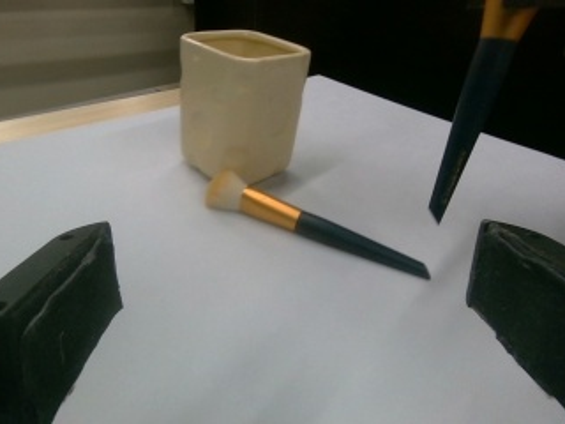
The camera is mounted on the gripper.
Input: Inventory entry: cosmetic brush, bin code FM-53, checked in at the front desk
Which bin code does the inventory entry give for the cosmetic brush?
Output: The entry gives the bin code as FM-53.
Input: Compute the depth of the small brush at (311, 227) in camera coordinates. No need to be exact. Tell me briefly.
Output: Depth: 28cm.
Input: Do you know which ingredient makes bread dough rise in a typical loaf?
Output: Yeast
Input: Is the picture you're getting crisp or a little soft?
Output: It is a little soft and grainy, though the main objects are still easy to make out.
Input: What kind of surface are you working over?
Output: I'm working over a smooth, pale, whitish surface.
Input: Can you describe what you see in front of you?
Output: I see a cream-coloured cup standing on a pale surface, with a brush with a dark handle and a copper-coloured band lying in front of it. Another dark, tapered handle with a copper-coloured part hangs down into view at the upper right. My two dark gripper fingers show at the left and right edges.
